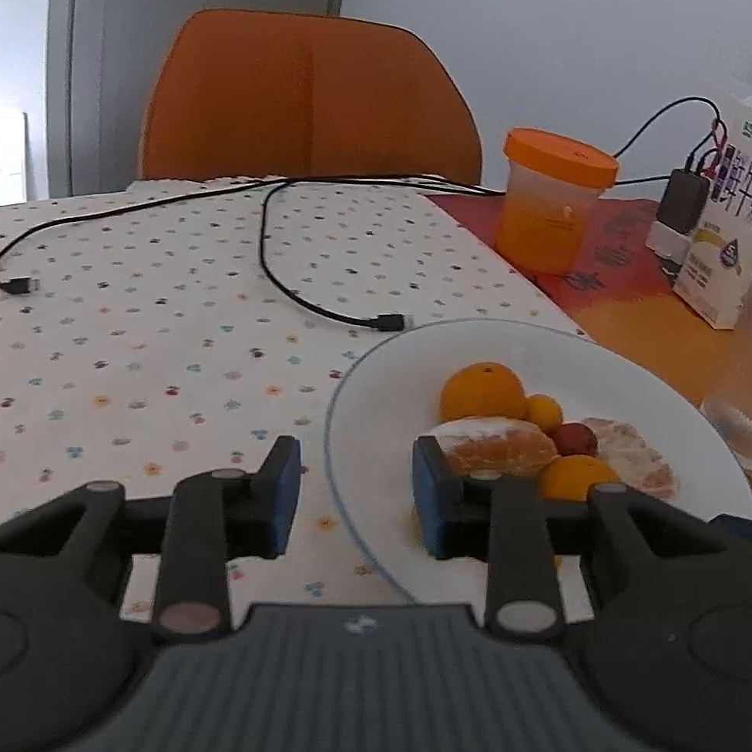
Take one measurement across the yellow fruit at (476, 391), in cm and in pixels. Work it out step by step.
True size ≈ 4.1 cm
Edge pixels: (441, 393), (523, 390)
Apparent size = √((523 - 441)² + (393 - 390)²) = 82 px
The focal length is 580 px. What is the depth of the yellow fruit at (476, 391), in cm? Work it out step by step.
Depth = focal length × true size / apparent size = 580 × 4.1 / 82 = 29.0 cm
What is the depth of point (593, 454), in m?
0.264
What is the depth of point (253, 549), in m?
0.096
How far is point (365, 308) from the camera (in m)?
0.384
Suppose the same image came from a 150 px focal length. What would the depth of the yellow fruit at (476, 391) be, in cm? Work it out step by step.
Depth = focal length × true size / apparent size = 150 × 4.1 / 82 = 7.5 cm
